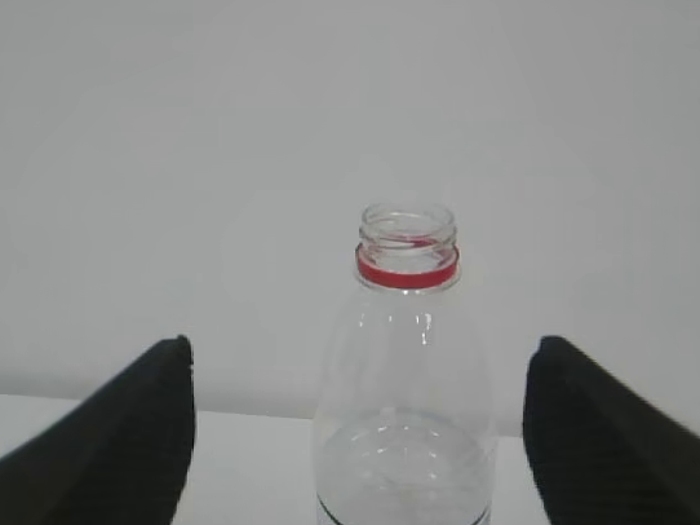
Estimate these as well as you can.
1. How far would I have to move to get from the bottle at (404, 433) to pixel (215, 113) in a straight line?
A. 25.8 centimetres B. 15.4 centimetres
A.
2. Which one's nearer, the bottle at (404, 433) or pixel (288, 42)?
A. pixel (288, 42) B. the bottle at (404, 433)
B.
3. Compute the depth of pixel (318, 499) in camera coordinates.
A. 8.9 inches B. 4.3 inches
A.
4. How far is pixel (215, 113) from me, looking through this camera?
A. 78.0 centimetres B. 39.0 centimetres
B.
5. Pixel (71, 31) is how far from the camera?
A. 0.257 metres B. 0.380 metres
B.
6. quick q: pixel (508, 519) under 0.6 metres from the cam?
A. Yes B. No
A.
